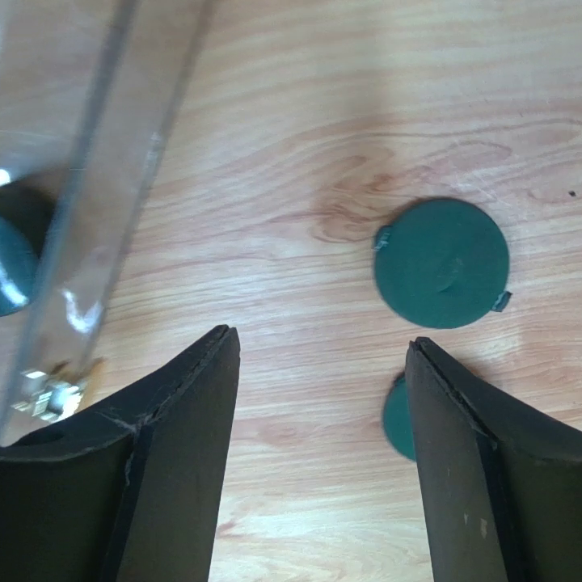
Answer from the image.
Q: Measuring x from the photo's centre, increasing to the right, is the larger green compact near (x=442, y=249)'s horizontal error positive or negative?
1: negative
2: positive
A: 2
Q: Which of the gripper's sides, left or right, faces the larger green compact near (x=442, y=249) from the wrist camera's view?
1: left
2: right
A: 2
